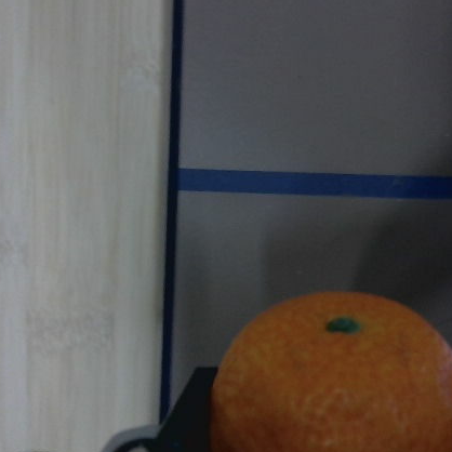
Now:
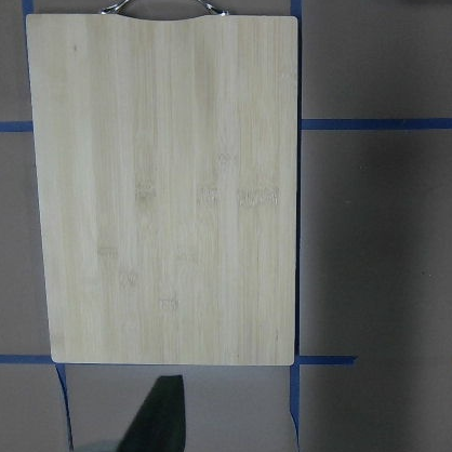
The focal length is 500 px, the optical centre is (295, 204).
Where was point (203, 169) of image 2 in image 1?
out of view
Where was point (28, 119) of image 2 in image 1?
out of view
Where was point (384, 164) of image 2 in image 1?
[296, 266]
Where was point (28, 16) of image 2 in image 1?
out of view
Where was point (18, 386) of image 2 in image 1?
out of view
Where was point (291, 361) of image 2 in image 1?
out of view
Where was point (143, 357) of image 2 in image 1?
out of view
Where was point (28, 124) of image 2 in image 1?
out of view
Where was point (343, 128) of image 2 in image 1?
[212, 182]
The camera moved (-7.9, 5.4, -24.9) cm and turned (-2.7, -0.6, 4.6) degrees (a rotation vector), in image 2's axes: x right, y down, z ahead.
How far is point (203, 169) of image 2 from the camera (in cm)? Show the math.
In image 1: out of view, so can't triangulate
Depth ~ 46.5 cm
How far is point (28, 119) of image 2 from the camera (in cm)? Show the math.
In image 1: out of view, so can't triangulate
Depth ~ 46.4 cm
